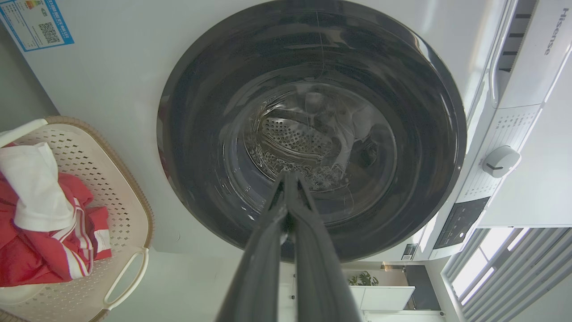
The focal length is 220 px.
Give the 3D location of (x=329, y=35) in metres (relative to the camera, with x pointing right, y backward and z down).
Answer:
(0.049, -0.248, -0.154)

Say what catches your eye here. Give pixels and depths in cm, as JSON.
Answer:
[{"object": "laundry basket", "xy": [120, 196], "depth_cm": 40.0}]

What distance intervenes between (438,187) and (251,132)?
0.30m

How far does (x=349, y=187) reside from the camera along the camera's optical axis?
0.41 metres

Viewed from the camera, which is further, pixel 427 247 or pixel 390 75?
pixel 427 247

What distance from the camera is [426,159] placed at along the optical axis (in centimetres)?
30.4

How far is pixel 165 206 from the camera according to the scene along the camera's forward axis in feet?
1.49

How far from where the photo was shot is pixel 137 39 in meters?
0.28

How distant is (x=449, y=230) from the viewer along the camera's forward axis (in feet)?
1.58

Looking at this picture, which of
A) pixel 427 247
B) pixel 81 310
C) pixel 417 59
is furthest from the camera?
pixel 427 247

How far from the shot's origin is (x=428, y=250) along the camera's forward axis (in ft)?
1.73

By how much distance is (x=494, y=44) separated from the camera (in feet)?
0.86

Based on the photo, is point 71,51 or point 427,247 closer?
point 71,51

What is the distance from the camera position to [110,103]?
13.26 inches

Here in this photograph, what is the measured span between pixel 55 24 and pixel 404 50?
47.0 centimetres

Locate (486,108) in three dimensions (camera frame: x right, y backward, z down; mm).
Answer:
(299, -313, -91)

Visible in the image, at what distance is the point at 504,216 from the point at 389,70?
469 millimetres

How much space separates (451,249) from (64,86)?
2.836ft
